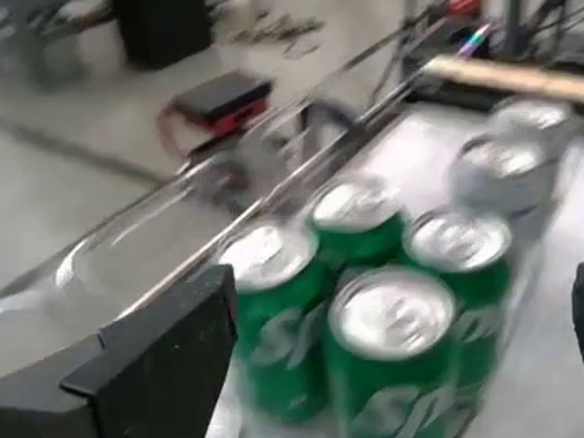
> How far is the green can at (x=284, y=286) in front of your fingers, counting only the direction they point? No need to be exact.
14 cm
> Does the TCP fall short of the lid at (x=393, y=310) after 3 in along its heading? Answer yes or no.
yes
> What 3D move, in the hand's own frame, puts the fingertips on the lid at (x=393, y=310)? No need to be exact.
right 1 cm, then down 8 cm, then forward 12 cm
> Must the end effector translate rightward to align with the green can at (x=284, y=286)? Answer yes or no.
no
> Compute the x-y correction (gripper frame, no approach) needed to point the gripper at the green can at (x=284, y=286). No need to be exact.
left 5 cm, then down 8 cm
